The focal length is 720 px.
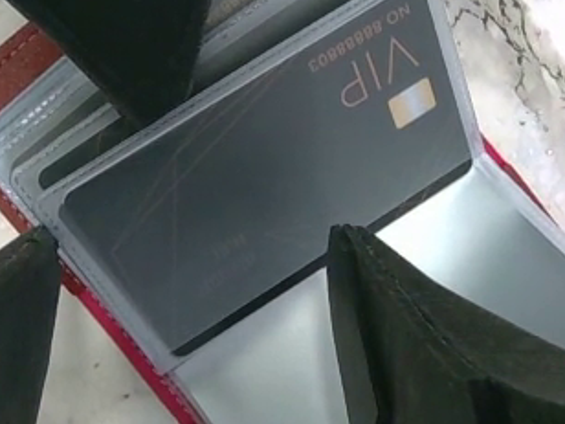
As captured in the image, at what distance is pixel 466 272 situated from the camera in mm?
174

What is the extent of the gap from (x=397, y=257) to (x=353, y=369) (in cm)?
2.8

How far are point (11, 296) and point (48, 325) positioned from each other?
0.025 meters

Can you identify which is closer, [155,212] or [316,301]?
[155,212]

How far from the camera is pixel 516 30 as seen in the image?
186 millimetres

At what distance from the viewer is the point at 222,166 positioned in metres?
0.149

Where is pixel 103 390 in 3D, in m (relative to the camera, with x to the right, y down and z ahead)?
(-0.046, 0.045, 0.184)

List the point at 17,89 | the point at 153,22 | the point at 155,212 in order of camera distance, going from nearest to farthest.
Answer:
the point at 153,22 → the point at 155,212 → the point at 17,89

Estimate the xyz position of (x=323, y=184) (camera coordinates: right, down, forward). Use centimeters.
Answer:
(0.9, -0.6, 16.3)

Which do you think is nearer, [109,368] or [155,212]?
[155,212]

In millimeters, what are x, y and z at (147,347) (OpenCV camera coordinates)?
(-31, 31, 165)

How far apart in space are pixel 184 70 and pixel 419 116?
0.061m

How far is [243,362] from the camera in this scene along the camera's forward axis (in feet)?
0.567

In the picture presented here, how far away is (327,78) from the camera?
15.0cm

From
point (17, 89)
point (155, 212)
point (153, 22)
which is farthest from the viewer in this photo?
point (17, 89)

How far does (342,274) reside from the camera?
0.473 ft

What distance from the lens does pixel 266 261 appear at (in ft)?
0.545

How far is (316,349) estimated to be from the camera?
175mm

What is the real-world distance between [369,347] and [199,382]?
0.061 metres

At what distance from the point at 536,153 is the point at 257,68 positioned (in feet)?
0.283

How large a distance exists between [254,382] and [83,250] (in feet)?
0.178

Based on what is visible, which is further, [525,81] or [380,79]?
[525,81]

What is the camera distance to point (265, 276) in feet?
0.551
